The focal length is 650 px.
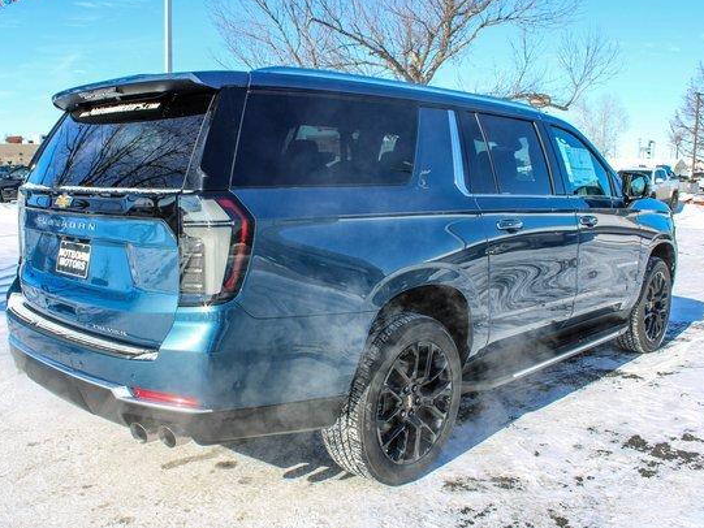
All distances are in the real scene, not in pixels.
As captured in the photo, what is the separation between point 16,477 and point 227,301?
1.58 metres

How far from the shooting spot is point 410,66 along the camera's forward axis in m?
15.4

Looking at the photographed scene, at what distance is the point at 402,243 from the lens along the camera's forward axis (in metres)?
2.91

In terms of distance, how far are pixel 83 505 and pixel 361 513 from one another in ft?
3.99

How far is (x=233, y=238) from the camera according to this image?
7.73 feet

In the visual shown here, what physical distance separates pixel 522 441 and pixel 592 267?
146 cm

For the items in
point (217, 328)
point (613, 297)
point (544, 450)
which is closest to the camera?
point (217, 328)

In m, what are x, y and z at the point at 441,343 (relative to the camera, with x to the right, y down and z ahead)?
(0.44, 0.39, 3.19)

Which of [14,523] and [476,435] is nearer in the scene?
[14,523]

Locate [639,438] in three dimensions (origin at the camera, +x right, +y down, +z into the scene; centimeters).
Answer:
(160, 98, 366)

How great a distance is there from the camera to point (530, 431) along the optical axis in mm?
3739

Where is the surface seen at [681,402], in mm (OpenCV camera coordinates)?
(2111, 889, 4224)

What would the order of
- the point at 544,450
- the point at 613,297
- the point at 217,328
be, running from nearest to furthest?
the point at 217,328, the point at 544,450, the point at 613,297

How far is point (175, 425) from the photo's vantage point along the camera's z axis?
2401 mm

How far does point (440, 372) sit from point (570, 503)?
818 mm

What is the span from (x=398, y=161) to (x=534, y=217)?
1.16 meters

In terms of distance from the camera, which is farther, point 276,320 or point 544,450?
point 544,450

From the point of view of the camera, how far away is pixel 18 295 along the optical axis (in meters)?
3.25

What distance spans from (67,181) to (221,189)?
3.29 ft

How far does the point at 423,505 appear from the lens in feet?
9.48

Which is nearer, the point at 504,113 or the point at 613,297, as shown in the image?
the point at 504,113

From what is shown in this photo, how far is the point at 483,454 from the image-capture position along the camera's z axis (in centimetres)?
341

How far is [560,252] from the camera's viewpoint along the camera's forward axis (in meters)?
4.06
